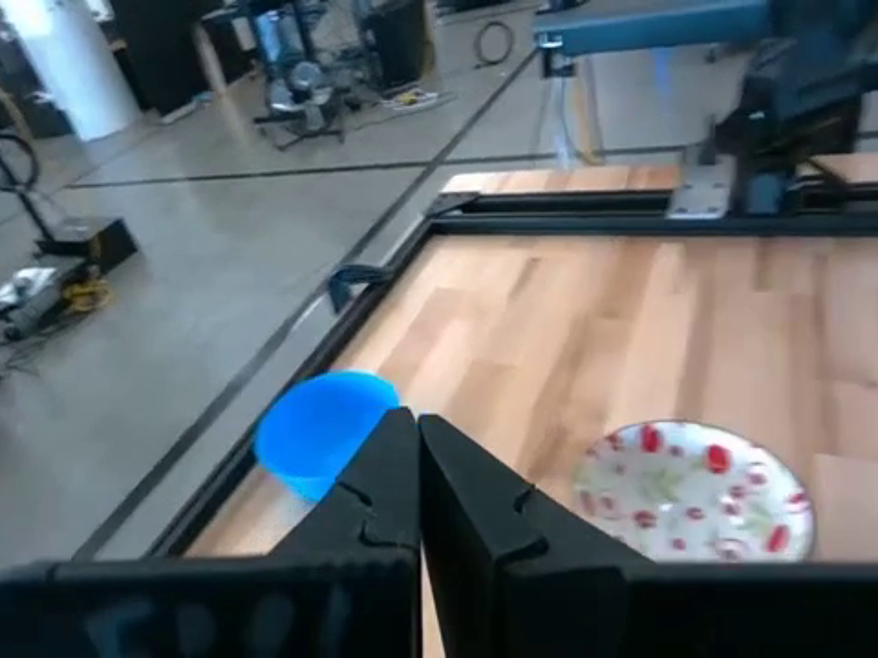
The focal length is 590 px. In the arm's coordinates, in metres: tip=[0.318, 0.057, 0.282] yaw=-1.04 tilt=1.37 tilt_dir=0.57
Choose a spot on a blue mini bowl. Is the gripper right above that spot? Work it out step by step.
Blue mini bowl: pixel (317, 426)
Spot straight below the gripper: below the image
Offset right in the image ~ -0.114 m
Offset up in the image ~ 0.321 m
Image right, in the arm's axes = (cos(yaw), sin(yaw)) = (cos(-1.04), sin(-1.04)) = (0.506, -0.862)
Image up, in the arm's axes = (-sin(yaw), cos(yaw)) = (0.862, 0.506)
Move = offset right * image right + offset up * image up = -0.114 * (0.506, -0.862) + 0.321 * (0.862, 0.506) = (0.219, 0.261) m
New position = tip + move = (0.318, 0.057) + (0.219, 0.261) = (0.537, 0.318) m
Length of the move = sqrt(0.219**2 + 0.261**2) = 0.341 m
Lined up (within 0.02 m)? 0.341 >= 0.02, so no
